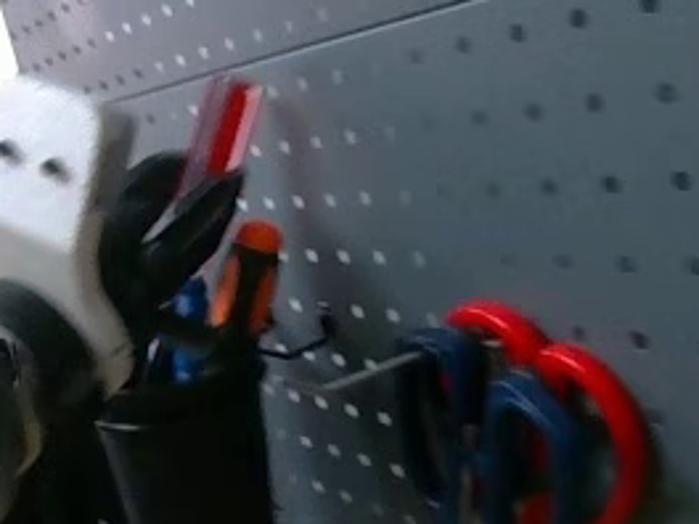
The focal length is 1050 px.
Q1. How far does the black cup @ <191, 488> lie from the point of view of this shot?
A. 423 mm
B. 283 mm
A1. A

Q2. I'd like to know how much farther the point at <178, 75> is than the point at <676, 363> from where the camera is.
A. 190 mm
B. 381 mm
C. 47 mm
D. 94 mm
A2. A

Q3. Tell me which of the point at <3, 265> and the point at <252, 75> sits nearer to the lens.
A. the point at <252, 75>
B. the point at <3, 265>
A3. B

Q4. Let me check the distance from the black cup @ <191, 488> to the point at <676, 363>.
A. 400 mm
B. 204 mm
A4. B

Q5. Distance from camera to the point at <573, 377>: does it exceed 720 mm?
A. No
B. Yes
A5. A

